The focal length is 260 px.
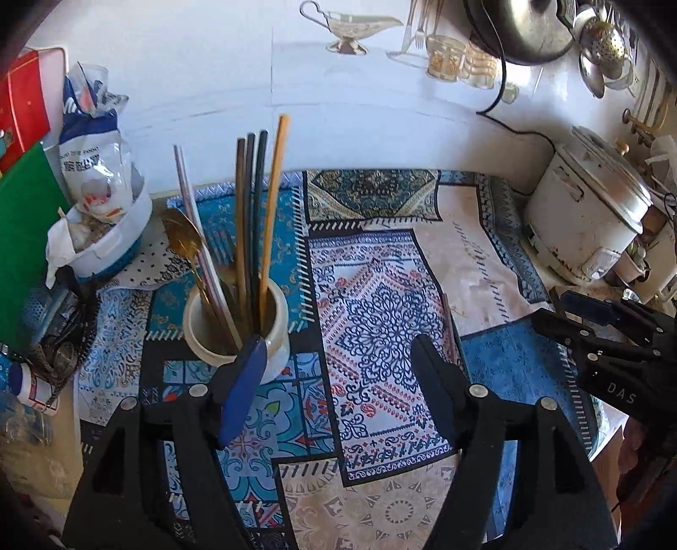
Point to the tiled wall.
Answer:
(212, 64)

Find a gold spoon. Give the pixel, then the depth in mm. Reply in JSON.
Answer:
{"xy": [182, 241], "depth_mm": 187}

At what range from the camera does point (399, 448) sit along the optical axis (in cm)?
22.1

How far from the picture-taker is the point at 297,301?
1.043ft

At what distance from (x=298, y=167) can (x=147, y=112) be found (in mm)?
268

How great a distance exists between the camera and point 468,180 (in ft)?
1.444

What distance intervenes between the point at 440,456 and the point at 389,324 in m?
0.174

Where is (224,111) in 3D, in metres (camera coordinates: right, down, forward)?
(-0.163, -0.227, 0.291)

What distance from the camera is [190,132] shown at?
300mm

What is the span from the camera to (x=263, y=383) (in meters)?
0.251

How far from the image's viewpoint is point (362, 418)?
0.240 m

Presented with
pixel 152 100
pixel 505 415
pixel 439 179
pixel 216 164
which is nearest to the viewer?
pixel 505 415

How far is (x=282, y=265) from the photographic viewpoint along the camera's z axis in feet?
1.144

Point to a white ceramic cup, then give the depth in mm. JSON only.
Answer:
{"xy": [271, 334], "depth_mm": 192}

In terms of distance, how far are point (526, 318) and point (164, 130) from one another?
2.058ft

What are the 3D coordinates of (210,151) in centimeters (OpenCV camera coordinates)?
(-19.9, -18.7, 33.5)

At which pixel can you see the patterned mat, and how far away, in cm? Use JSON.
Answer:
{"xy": [372, 305], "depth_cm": 32.6}

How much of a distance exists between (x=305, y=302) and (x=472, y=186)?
0.391 m

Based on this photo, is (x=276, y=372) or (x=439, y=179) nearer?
(x=276, y=372)

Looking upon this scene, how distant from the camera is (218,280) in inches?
8.44

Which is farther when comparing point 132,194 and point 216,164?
point 216,164
